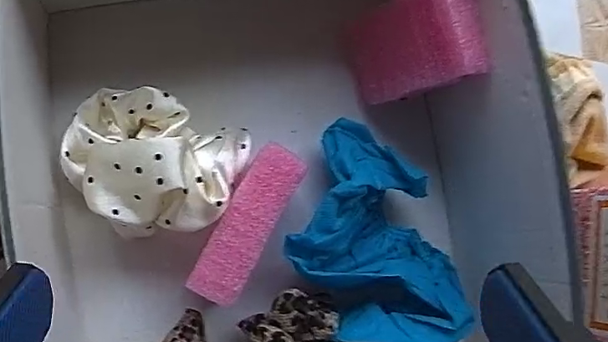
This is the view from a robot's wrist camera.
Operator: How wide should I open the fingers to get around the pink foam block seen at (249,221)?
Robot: 0.02 m
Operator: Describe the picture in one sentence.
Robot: A pale box seen from above holds a white scrunchie with black dots, two pink foam blocks, a crumpled blue item and some leopard-print fabric, with gripper tips at the lower edges of the view.
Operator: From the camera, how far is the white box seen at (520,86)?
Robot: 0.20 m
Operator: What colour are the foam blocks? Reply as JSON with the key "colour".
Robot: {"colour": "pink"}
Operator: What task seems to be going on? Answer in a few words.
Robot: Picking items from a box
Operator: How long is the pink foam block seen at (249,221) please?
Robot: 0.07 m
